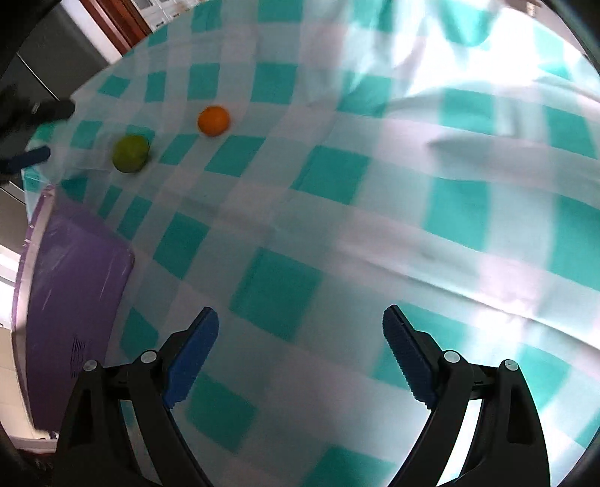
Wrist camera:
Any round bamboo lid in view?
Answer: No.
